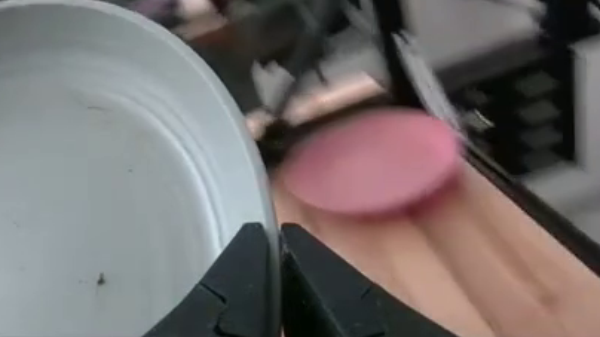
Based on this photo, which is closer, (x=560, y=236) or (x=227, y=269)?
(x=227, y=269)

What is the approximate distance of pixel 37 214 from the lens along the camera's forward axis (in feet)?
0.446

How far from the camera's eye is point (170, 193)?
13.2 cm

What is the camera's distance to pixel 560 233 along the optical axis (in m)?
0.457

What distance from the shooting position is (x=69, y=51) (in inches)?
5.59

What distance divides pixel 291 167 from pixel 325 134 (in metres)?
0.070

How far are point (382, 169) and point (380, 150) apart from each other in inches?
1.58

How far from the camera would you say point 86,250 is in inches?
5.17

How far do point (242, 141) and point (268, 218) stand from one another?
0.067 feet

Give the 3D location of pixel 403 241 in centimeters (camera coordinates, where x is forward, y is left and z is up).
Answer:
(49.9, -10.1, -7.3)

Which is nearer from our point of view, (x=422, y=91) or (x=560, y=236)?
(x=560, y=236)

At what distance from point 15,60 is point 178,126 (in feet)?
0.204

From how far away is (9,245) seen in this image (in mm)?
134

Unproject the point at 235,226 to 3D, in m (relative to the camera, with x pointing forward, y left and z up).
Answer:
(0.121, 0.017, -0.015)

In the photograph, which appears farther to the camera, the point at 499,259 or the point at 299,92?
the point at 299,92

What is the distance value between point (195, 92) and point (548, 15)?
2.380 ft

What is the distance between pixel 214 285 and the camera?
7.3cm

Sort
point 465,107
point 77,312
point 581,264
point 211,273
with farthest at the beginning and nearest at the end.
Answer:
point 465,107
point 581,264
point 77,312
point 211,273

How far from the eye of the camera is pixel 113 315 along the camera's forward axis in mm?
124

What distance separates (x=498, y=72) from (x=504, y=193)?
0.252 m

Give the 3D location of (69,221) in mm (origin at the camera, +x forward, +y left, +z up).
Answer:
(135, 68, -16)

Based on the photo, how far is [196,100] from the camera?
127 millimetres

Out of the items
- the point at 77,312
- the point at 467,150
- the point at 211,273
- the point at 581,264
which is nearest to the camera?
the point at 211,273
